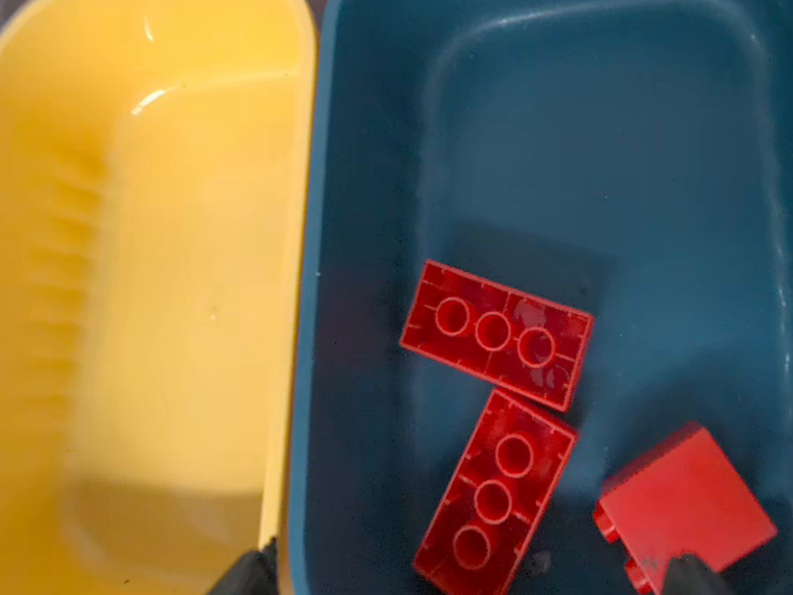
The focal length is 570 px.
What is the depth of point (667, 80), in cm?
21.8
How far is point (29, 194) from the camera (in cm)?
25.4
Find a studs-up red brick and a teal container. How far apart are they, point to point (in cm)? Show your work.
Studs-up red brick: at (680, 504), depth ≈ 16.7 cm
Teal container: at (613, 112), depth ≈ 22.3 cm
Offset in the image plane ≈ 12.1 cm
Depth offset = 22.3 - 16.7 = 5.6 cm
Distance = √(offset in the image plane² + depth offset²) = √(12.1² + 5.6²) = 13.3 cm
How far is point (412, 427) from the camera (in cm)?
22.0
